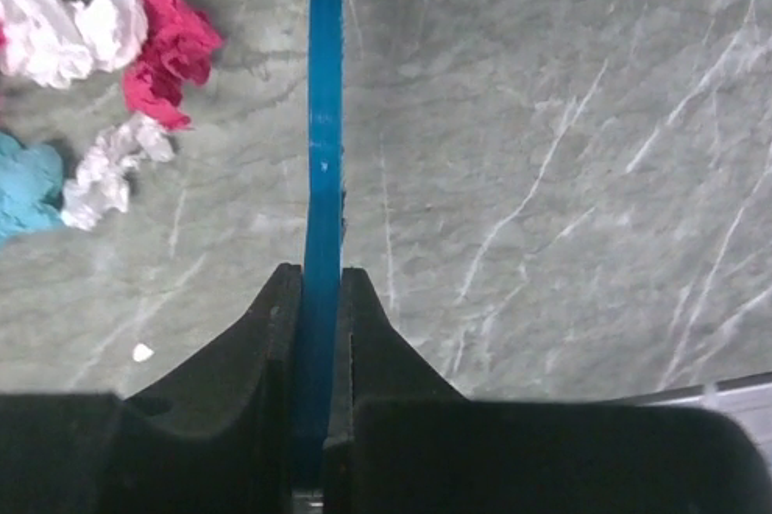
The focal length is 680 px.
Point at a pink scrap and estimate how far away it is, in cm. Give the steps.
Pixel: (173, 61)
Edges: (160, 123), (184, 1)
Apparent size = sqrt((184 - 160)^2 + (123 - 1)^2) = 124 px
Actual size: about 4.2 cm
Distance from the camera = focal length * actual size / apparent size = 680 * 4.2 / 124 = 23.0 cm
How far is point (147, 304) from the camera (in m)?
0.295
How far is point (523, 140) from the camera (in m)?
0.309
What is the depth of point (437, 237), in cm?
31.7
